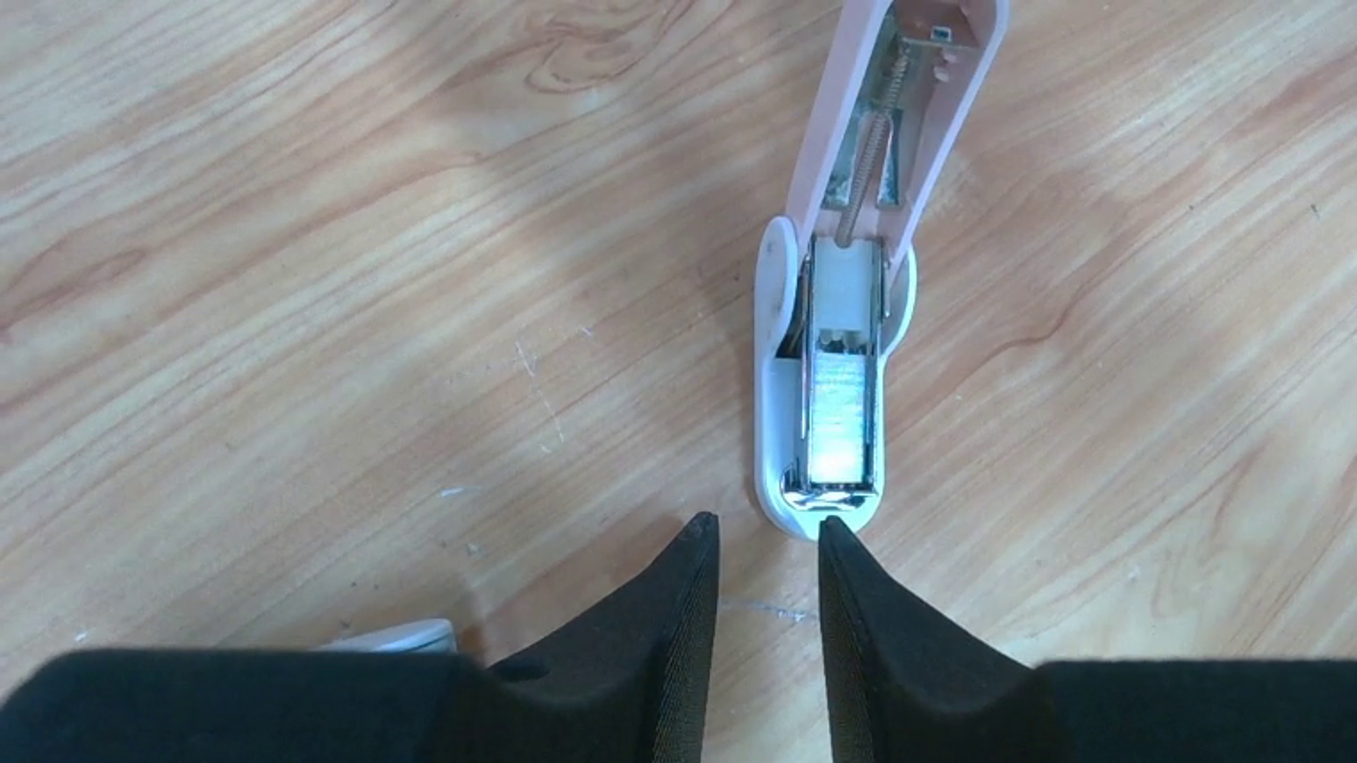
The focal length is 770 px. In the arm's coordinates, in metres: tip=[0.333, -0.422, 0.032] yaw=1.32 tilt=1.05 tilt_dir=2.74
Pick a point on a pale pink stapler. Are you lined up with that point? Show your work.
Pale pink stapler: at (915, 45)
Spot straight below the gripper: (746, 533)
Error right in the image ≈ 0.012 m
Error up in the image ≈ 0.075 m
Image right, in the arm's axes = (cos(yaw), sin(yaw)) = (cos(1.32), sin(1.32)) = (0.248, 0.969)
Image up, in the arm's axes = (-sin(yaw), cos(yaw)) = (-0.969, 0.248)
Move = error right × image right + error up × image up = 0.012 × (0.248, 0.969) + 0.075 × (-0.969, 0.248) = (-0.070, 0.030) m
New position = tip + move = (0.333, -0.422) + (-0.070, 0.030) = (0.263, -0.392) m
Distance to move = √((-0.070)² + 0.030²) = 0.076 m
Lined up (within 0.02 m)? 0.076 ≥ 0.02, so no
